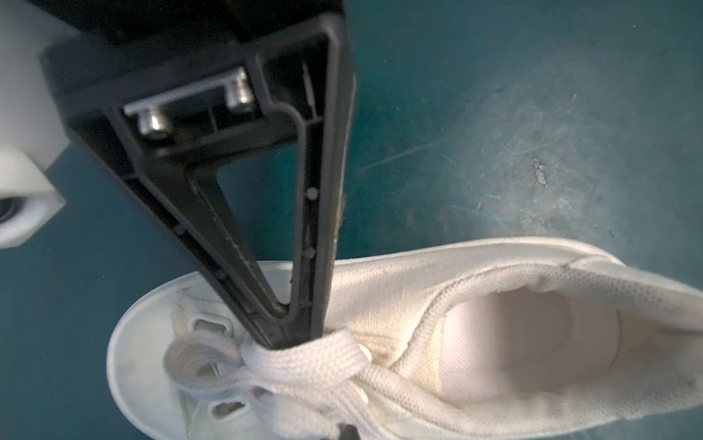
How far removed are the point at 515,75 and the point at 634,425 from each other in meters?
0.18

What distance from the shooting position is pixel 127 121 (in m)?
0.07

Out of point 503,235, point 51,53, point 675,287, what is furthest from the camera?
point 503,235

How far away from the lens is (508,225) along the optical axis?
0.18 m

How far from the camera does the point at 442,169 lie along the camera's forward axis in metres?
0.19

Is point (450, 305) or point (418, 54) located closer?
point (450, 305)

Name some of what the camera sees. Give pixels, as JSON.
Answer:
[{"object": "eyelets", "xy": [210, 326]}]

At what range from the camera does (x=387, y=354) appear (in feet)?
0.33

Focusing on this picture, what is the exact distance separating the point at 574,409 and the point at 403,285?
0.06 metres

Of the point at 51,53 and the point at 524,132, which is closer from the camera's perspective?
the point at 51,53

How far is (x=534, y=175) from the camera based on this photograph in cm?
18.0

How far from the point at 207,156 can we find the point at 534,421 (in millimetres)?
121

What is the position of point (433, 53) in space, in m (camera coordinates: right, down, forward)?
(0.048, -0.090, 0.199)

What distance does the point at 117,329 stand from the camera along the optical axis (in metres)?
0.14

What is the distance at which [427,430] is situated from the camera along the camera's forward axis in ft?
0.31

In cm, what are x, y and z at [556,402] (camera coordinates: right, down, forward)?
(6.5, 5.4, 9.9)

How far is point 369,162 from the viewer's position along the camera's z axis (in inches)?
7.64

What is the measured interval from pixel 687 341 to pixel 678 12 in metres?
0.18
